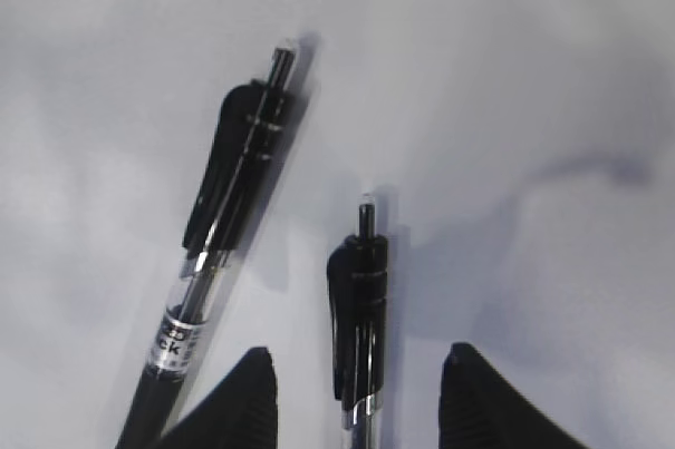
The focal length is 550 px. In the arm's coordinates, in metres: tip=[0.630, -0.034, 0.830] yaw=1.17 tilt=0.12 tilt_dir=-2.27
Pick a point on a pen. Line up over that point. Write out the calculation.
Pen: at (358, 262)
Where the gripper would land: (362, 309)
Offset right in the picture ~ -0.001 m
Offset up in the picture ~ 0.014 m
Picture right, in the arm's axes = (cos(yaw), sin(yaw)) = (cos(1.17), sin(1.17)) = (0.390, 0.921)
Picture up, in the arm's axes = (-sin(yaw), cos(yaw)) = (-0.921, 0.390)
Move = offset right * picture right + offset up * picture up = -0.001 * (0.390, 0.921) + 0.014 * (-0.921, 0.390) = (-0.013, 0.005) m
Target = tip + move = (0.630, -0.034) + (-0.013, 0.005) = (0.617, -0.029) m
Length of the move = sqrt((-0.013)**2 + 0.005**2) = 0.014 m
Lined up before the move (within 0.02 m)? 0.014 < 0.02, so yes
